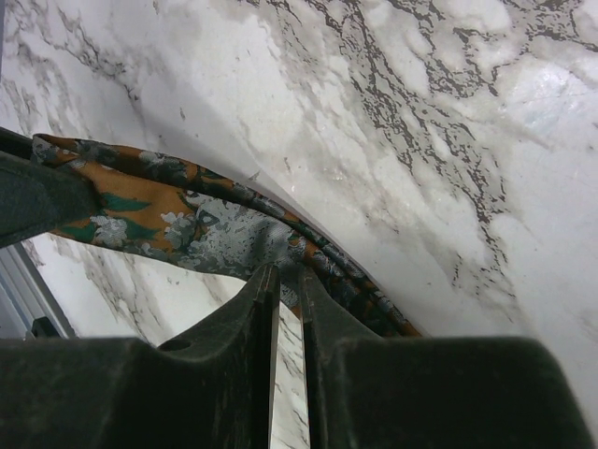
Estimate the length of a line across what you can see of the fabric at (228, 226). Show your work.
Real span: about 3.8 cm
Endpoints: (213, 273), (242, 185)
Span in the image = sqrt((242 - 213)^2 + (273 - 185)^2) = 93 px
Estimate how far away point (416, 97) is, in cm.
11.8
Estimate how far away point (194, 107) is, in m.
0.178
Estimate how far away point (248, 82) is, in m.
0.156
